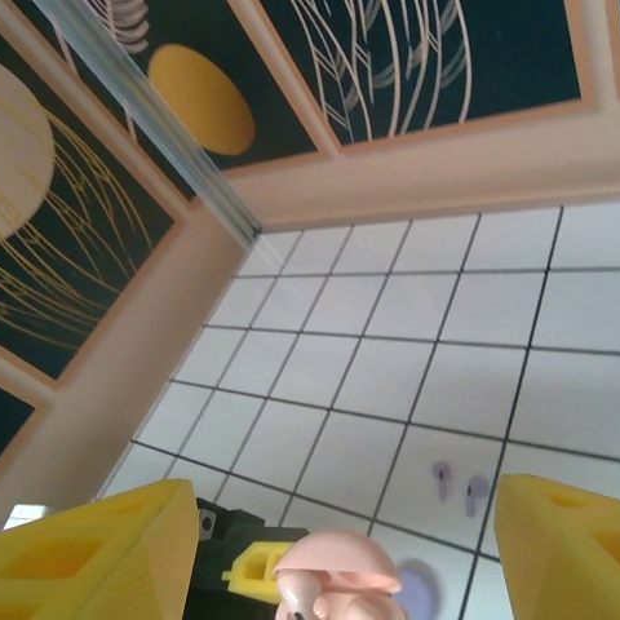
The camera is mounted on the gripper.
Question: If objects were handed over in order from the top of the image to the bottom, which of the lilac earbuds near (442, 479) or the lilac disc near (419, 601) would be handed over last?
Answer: the lilac disc

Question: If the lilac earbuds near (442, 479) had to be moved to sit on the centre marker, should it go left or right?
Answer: left

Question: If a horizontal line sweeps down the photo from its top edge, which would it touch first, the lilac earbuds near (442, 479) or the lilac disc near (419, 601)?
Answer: the lilac earbuds

